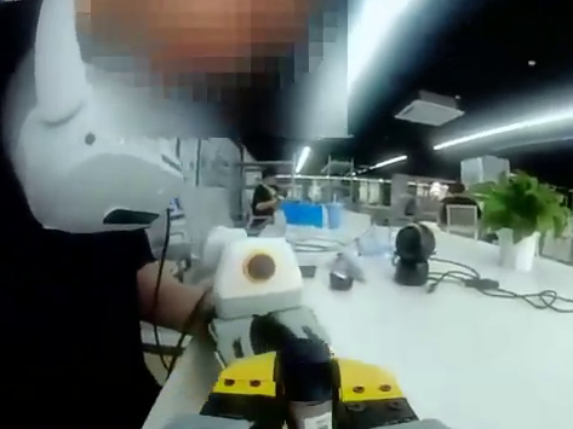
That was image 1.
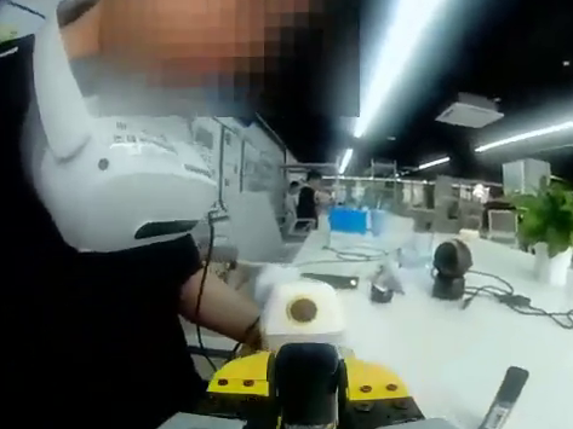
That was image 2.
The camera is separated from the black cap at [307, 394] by 84 mm.
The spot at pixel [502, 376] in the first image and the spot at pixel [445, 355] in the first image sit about 85 mm from each other.
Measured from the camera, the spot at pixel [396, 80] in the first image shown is 2929 mm away.
